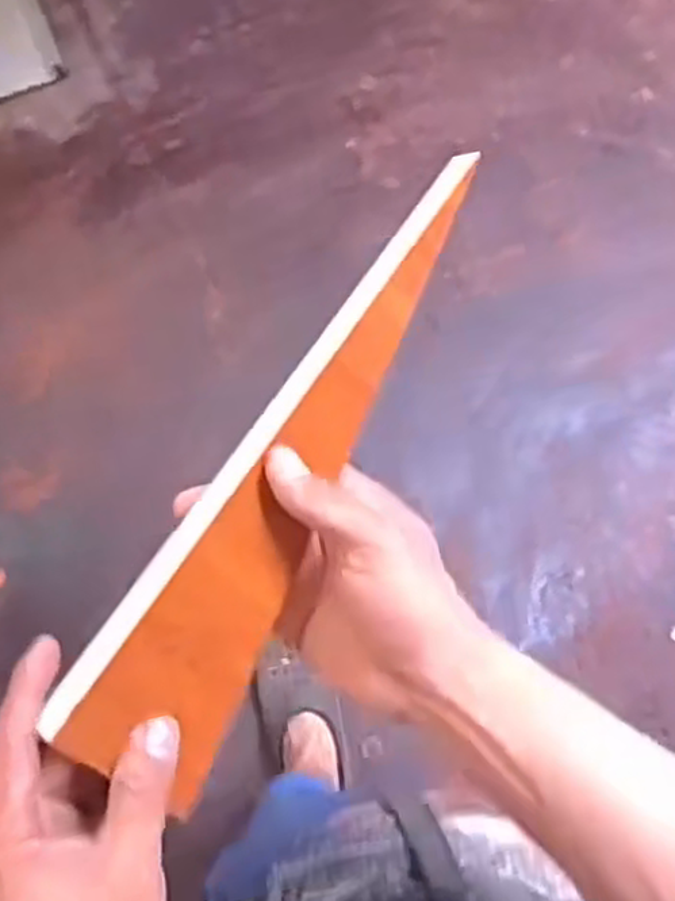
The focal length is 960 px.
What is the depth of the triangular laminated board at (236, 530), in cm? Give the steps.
Edge pixels: (479, 152), (181, 758)
Physical size ≈ 30.5 cm
Apparent size = sqrt((479 - 181)^2 + (758 - 152)^2) = 675 px
Distance = focal length * physical size / apparent size = 960 * 30.5 / 675 = 43.4 cm
